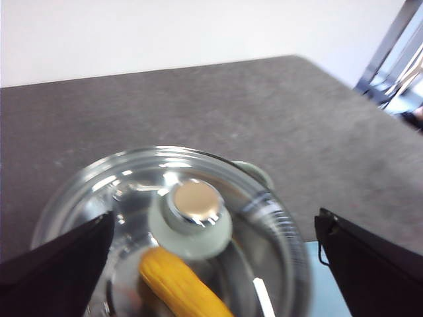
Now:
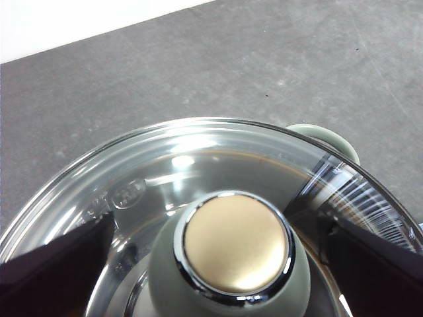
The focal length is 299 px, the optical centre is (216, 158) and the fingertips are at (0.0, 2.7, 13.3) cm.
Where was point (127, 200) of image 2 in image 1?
[122, 195]
